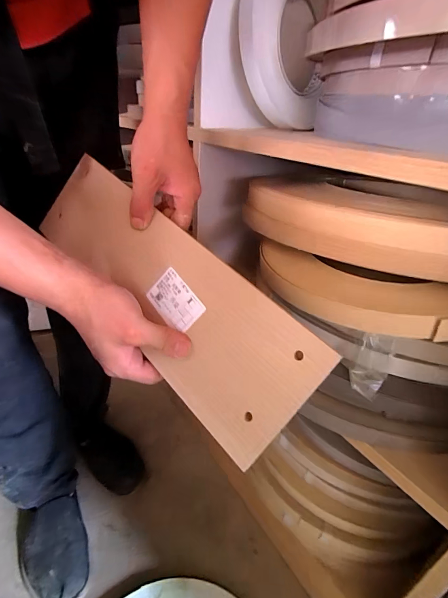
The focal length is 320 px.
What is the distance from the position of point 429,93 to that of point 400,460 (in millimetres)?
391

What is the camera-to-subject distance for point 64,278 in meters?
0.25

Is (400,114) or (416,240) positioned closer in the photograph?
(416,240)

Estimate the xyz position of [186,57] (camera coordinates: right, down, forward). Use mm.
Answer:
(-35, -223, 285)

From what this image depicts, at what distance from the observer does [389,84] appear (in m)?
0.36

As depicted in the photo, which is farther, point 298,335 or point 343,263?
point 343,263

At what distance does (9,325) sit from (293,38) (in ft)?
1.91

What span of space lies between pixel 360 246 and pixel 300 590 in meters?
0.60

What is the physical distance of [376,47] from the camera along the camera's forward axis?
0.29m

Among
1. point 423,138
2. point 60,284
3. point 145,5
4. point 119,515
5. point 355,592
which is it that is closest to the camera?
point 60,284

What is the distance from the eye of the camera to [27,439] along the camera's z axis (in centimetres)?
49.2

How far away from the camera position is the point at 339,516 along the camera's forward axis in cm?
48.5

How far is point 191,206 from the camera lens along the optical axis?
1.086ft

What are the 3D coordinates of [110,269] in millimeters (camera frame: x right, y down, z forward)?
(-124, -32, 338)

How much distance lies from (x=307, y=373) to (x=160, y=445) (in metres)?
0.63

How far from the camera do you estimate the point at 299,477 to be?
51.5cm

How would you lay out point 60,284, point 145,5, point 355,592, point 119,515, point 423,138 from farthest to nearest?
point 119,515 → point 355,592 → point 423,138 → point 145,5 → point 60,284

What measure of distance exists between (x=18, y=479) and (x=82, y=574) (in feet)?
0.60

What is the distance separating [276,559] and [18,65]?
82.4cm

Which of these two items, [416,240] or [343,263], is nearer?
[416,240]

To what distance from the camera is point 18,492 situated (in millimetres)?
531

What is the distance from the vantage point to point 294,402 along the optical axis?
24.8 centimetres

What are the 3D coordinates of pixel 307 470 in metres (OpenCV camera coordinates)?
(0.129, 0.266, 0.512)
